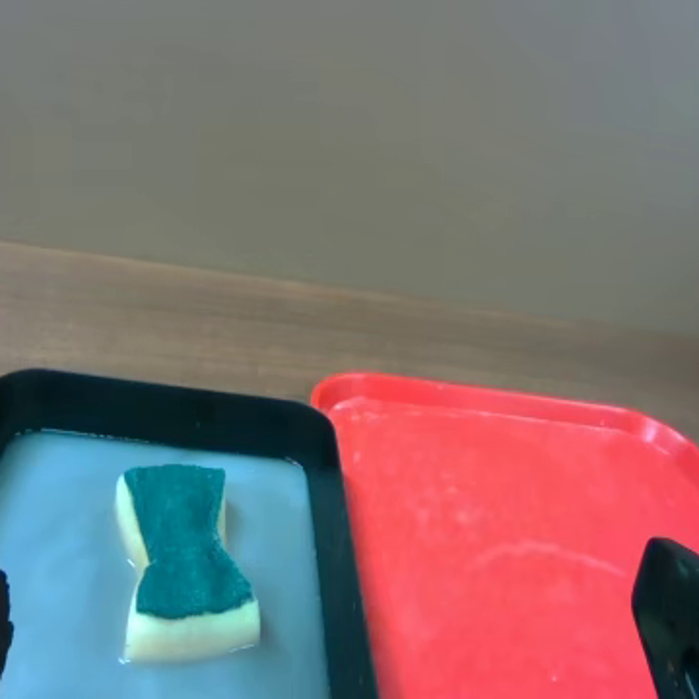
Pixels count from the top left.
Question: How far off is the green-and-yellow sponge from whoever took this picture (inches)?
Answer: Roughly 10.4in from the viewpoint.

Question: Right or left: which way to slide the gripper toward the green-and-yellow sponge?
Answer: Left!

